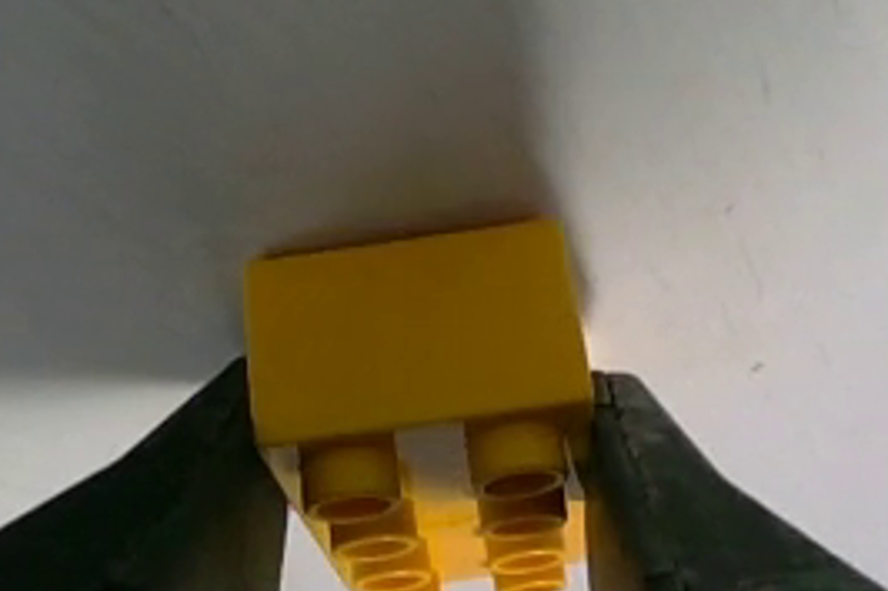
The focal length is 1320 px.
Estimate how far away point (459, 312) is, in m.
0.13
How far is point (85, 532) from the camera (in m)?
0.09
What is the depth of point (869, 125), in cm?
13.0
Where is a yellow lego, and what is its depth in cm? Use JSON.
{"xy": [418, 365], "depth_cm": 12.4}
